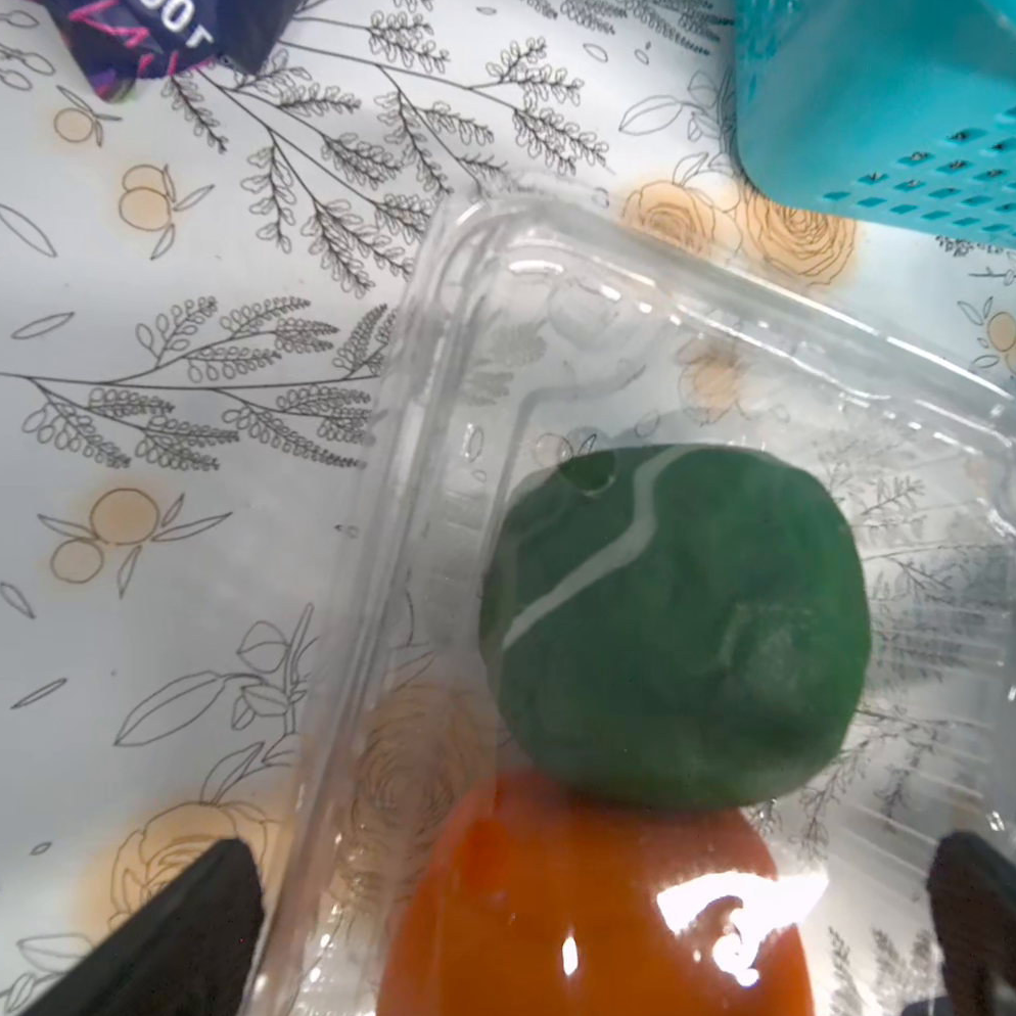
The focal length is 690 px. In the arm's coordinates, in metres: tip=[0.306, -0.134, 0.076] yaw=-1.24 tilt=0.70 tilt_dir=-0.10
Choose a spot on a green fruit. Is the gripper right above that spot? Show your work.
Green fruit: pixel (675, 627)
Spot straight below the gripper: (494, 764)
Error right in the picture ≈ 0.015 m
Error up in the picture ≈ 0.031 m
Picture right, in the arm's axes = (cos(yaw), sin(yaw)) = (cos(-1.24), sin(-1.24)) = (0.325, -0.946)
Picture up, in the arm's axes = (-sin(yaw), cos(yaw)) = (0.946, 0.325)
Move = error right × picture right + error up × picture up = 0.015 × (0.325, -0.946) + 0.031 × (0.946, 0.325) = (0.034, -0.004) m
Target = tip + move = (0.306, -0.134) + (0.034, -0.004) = (0.340, -0.138) m
Distance to move = √(0.034² + (-0.004)²) = 0.034 m
Lined up (within 0.02 m)? 0.034 ≥ 0.02, so no
